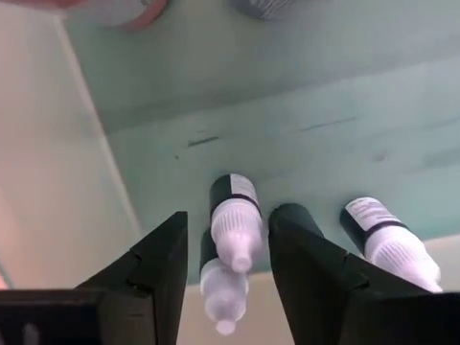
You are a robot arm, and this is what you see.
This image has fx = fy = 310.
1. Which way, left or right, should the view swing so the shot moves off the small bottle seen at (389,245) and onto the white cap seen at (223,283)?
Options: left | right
left
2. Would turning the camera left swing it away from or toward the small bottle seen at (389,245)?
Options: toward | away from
away from
